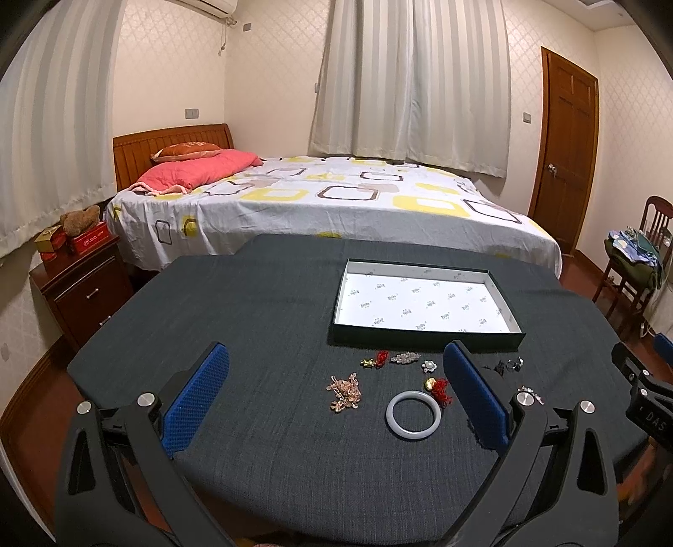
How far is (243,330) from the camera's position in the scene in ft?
1.32

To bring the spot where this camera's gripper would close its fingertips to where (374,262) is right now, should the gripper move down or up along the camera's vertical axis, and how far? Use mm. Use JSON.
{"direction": "up", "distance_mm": 56}

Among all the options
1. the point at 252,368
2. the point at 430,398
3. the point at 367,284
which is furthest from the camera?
the point at 367,284

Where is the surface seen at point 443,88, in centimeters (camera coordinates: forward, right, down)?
(152.0, 83.3, -143.1)

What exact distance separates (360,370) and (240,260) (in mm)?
414

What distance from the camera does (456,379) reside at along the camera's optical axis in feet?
0.30

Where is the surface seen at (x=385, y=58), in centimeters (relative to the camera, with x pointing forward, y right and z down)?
(149.4, 38.3, -166.8)

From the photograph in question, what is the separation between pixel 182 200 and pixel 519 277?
1.22 meters

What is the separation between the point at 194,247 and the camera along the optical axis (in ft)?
2.98

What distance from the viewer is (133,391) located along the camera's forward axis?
0.862 ft

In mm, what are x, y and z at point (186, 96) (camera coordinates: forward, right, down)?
(1426, -1182, -1379)

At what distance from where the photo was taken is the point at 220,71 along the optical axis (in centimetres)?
167.6

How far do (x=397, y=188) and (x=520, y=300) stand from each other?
0.72 m

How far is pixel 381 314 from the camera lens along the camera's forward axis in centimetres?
44.4

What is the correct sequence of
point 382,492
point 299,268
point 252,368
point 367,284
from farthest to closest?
point 299,268 > point 367,284 > point 252,368 > point 382,492

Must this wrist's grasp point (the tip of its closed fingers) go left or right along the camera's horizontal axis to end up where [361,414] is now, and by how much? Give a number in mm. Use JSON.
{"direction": "right", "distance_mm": 30}

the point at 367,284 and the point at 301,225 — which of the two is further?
the point at 301,225

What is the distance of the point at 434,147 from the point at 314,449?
6.888 feet

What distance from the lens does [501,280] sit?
0.56 m

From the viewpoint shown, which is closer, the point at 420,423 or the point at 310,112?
the point at 420,423

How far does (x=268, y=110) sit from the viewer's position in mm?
1919

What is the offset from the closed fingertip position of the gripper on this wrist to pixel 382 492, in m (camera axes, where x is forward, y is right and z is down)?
(0.061, 0.047, 0.192)

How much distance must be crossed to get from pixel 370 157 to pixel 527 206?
1.55 meters

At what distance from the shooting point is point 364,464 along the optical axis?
8.76 inches

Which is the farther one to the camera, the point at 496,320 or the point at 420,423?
the point at 496,320

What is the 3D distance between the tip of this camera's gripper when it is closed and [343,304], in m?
0.34

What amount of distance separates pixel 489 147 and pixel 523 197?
1.981 ft
